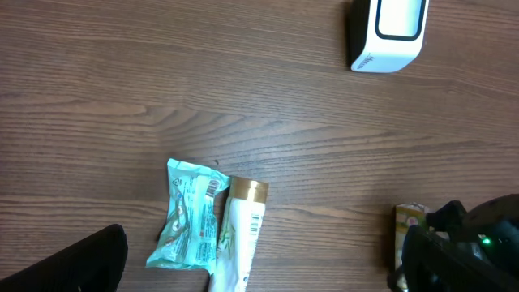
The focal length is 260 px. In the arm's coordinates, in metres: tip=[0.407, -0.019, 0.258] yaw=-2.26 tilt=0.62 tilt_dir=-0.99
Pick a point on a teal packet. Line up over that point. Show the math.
Teal packet: pixel (184, 251)
Where the gripper would land: (218, 198)
Offset right in the picture ≈ -0.039 m
Offset up in the picture ≈ -0.059 m
Picture right, in the arm's axes = (cos(yaw), sin(yaw)) = (cos(-2.26), sin(-2.26)) = (-0.636, -0.772)
Picture up, in the arm's axes = (-sin(yaw), cos(yaw)) = (0.772, -0.636)
Move = offset right × picture right + offset up × picture up = -0.039 × (-0.636, -0.772) + (-0.059) × (0.772, -0.636) = (-0.021, 0.068) m
Goal = tip + move = (0.407, -0.019) + (-0.021, 0.068) = (0.386, 0.049) m
Length of the move = √((-0.021)² + 0.068²) = 0.071 m
Lined up to begin with (within 0.02 m)? 0.071 ≥ 0.02, so no
